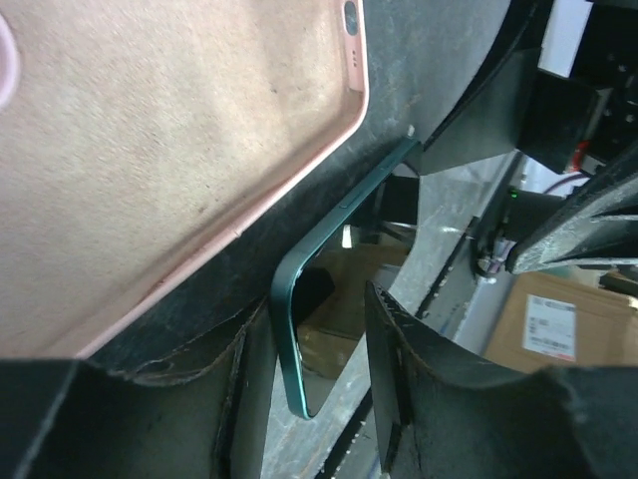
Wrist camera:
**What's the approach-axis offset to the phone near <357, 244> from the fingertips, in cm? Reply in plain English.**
The gripper's remaining advance to be level with the phone near <357, 244> is 2.3 centimeters.

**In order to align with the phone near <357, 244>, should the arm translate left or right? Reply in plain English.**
Compared with the jaws, the phone near <357, 244> is off to the right.

